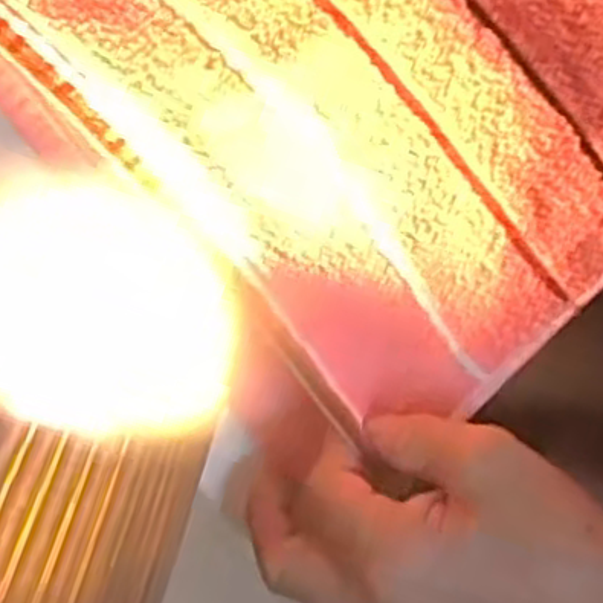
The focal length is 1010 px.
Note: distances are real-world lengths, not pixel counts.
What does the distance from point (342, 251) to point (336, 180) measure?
0.031 metres

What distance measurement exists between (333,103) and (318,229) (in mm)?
57

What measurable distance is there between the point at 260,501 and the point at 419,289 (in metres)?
0.106

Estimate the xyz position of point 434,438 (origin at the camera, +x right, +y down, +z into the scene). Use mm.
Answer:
(48, 49, 367)

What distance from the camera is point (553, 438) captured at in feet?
2.626

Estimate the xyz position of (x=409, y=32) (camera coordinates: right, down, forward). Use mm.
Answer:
(47, -118, 430)

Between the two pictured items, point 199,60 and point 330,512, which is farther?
point 199,60

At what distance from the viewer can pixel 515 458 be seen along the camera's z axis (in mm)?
349

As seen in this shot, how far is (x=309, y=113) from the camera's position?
43.6cm

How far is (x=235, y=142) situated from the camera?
435 millimetres

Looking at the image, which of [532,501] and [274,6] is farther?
[274,6]

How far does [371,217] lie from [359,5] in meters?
0.095

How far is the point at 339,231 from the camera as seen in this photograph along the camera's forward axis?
1.400ft

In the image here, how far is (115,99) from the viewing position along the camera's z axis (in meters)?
0.432

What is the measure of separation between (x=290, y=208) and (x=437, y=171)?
6.5 centimetres

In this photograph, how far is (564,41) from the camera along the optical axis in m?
0.425

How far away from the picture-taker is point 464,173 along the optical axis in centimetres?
42.1

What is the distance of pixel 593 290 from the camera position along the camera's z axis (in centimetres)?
40.9

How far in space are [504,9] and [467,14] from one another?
18 mm

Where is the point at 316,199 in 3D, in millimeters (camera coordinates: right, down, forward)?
(7, -44, 430)

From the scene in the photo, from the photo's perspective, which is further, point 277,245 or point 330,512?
point 277,245
